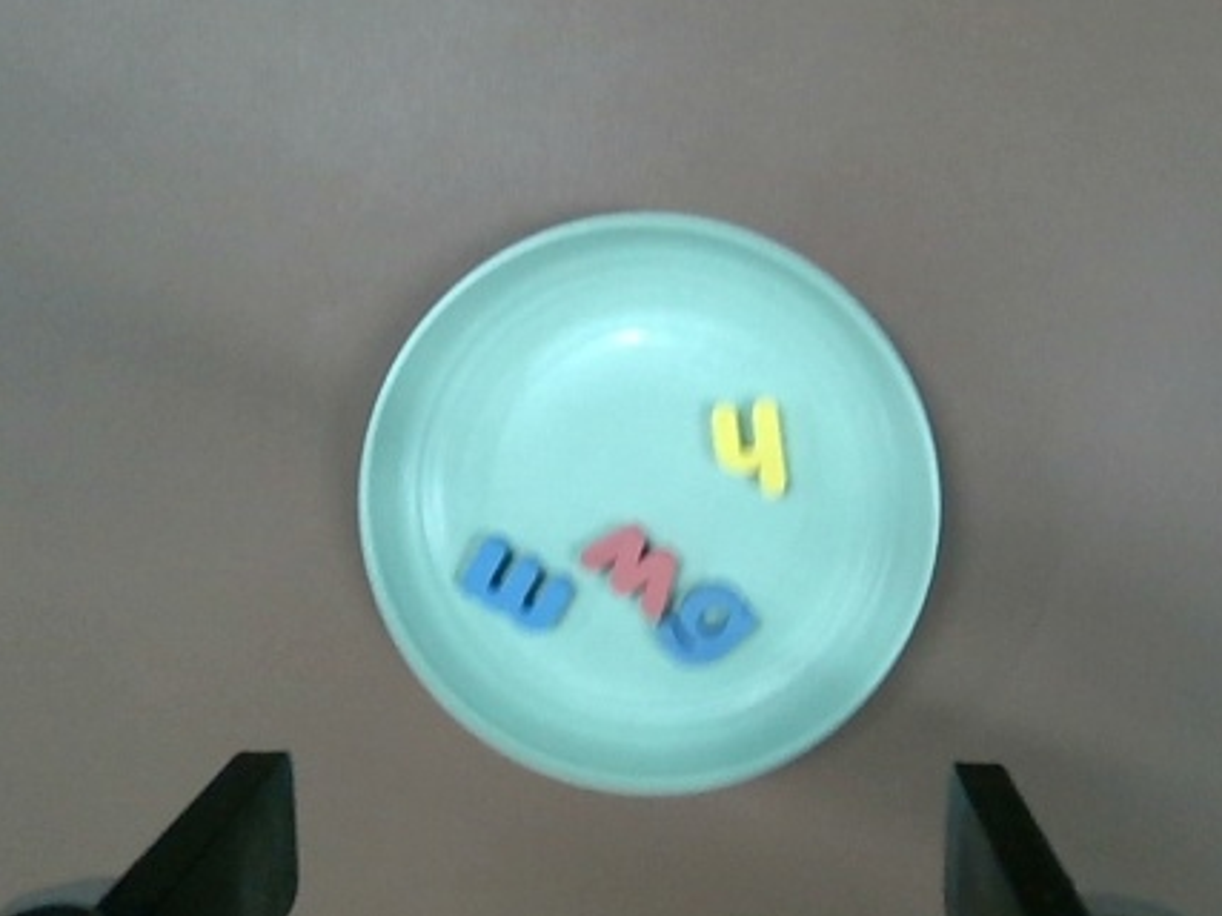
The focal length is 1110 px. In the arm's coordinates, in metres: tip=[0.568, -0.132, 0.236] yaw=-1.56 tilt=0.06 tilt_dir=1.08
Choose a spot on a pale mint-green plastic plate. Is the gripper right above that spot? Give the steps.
Pale mint-green plastic plate: pixel (542, 416)
Spot straight below the gripper: (699, 531)
Error right in the picture ≈ -0.057 m
Error up in the picture ≈ 0.042 m
Picture right, in the arm's axes = (cos(yaw), sin(yaw)) = (cos(-1.56), sin(-1.56)) = (0.011, -1.000)
Picture up, in the arm's axes = (-sin(yaw), cos(yaw)) = (1.000, 0.011)
Move = error right × picture right + error up × picture up = -0.057 × (0.011, -1.000) + 0.042 × (1.000, 0.011) = (0.041, 0.057) m
Goal = tip + move = (0.568, -0.132) + (0.041, 0.057) = (0.609, -0.075) m
Length of the move = √(0.041² + 0.057²) = 0.070 m
Lined up (within 0.02 m)? 0.070 ≥ 0.02, so no
